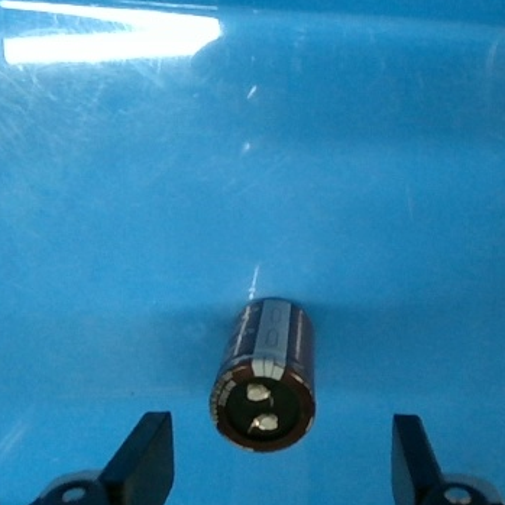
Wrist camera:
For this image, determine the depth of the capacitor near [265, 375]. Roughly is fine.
16 centimetres
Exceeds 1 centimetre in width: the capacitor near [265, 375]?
yes
